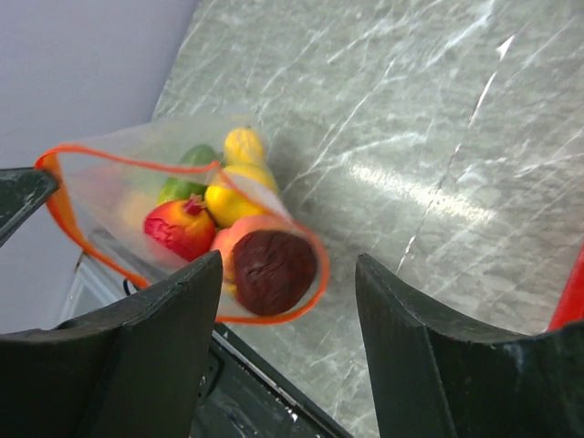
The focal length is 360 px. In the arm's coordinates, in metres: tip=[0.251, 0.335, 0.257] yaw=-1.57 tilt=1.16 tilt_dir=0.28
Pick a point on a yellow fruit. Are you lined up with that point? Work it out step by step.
Yellow fruit: pixel (244, 148)
Spot straight below the gripper: (429, 278)
Offset right in the picture: about -0.158 m
Offset up in the picture: about 0.136 m
Picture right, in the arm's axes = (cos(yaw), sin(yaw)) = (cos(-1.57), sin(-1.57)) = (0.001, -1.000)
Picture up, in the arm's axes = (-sin(yaw), cos(yaw)) = (1.000, 0.001)
Move = offset right * picture right + offset up * picture up = -0.158 * (0.001, -1.000) + 0.136 * (1.000, 0.001) = (0.136, 0.158) m
Goal = tip + move = (0.251, 0.335) + (0.136, 0.158) = (0.387, 0.493) m
Distance to move = sqrt(0.136^2 + 0.158^2) = 0.208 m
Lined up (within 0.02 m)? 0.208 >= 0.02, so no
